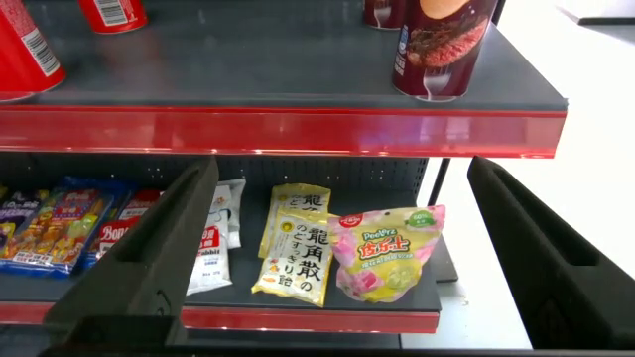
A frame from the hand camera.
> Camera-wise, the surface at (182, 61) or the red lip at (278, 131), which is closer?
The red lip at (278, 131).
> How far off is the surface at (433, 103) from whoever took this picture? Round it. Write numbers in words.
Ten inches.
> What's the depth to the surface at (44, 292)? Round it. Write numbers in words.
Twenty-four inches.
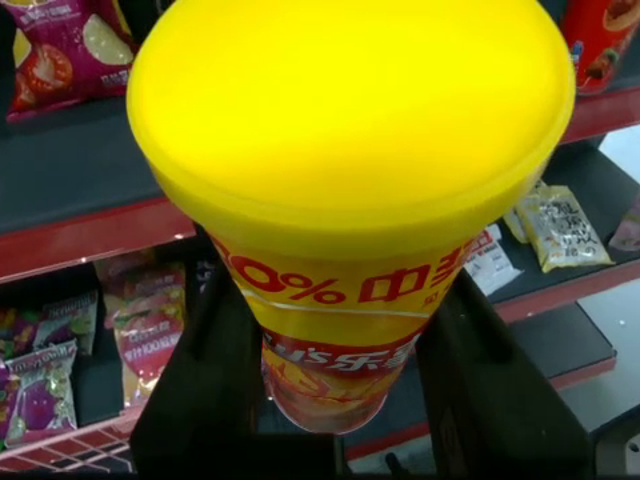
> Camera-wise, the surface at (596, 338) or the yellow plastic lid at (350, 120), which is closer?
The yellow plastic lid at (350, 120).
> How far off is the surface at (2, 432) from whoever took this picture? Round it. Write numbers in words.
Twenty-four inches.
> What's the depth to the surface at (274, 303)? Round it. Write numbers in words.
Three inches.
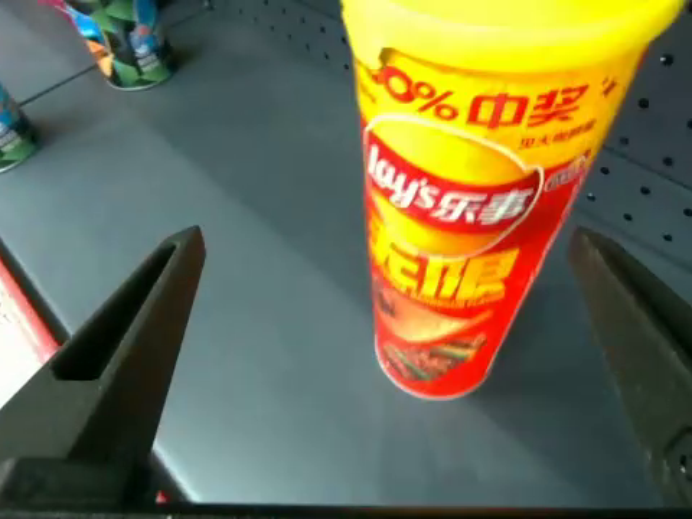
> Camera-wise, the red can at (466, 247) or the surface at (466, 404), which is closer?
The red can at (466, 247).
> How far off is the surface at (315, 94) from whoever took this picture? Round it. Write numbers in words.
Sixteen inches.
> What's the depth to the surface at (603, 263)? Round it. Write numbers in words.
Four inches.
